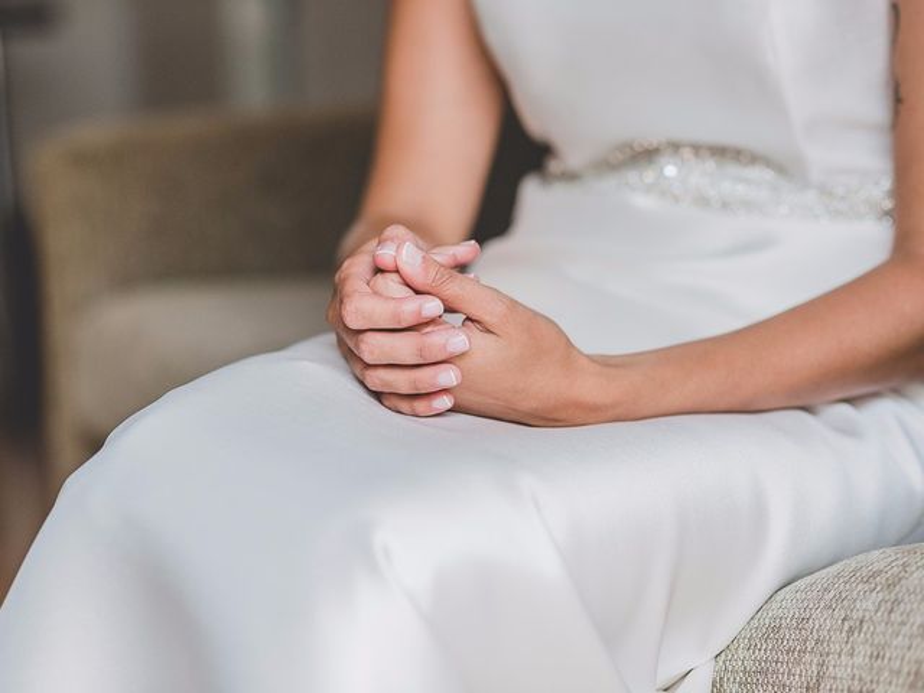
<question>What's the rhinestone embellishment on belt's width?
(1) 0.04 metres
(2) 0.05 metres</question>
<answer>1</answer>
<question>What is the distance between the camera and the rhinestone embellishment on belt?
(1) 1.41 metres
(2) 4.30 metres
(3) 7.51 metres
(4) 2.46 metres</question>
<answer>1</answer>
